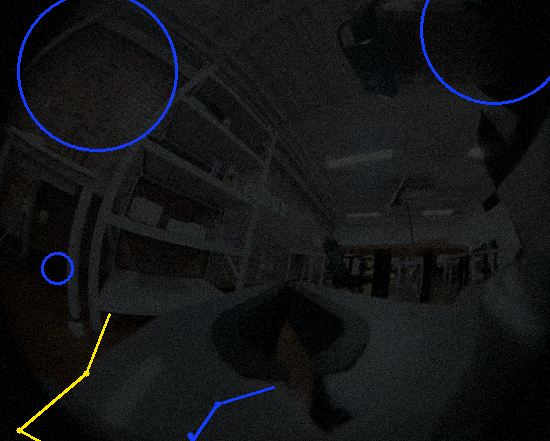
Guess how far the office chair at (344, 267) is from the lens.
1.61 m
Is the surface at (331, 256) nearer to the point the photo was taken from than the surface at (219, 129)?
no
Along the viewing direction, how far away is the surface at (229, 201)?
1.11 m
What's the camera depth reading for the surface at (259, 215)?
1.89 m
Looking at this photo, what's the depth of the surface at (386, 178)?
2.62 m
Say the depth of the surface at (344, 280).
1.42 m
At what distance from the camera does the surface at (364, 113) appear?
1.45 m
